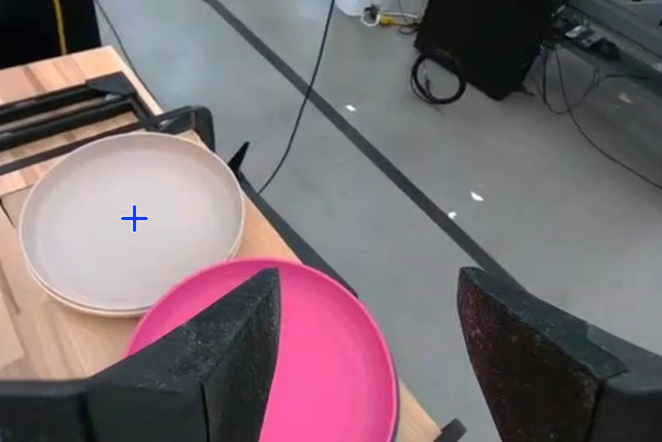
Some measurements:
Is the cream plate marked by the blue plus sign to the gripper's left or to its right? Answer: Left
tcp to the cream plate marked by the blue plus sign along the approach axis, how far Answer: 31.1 cm
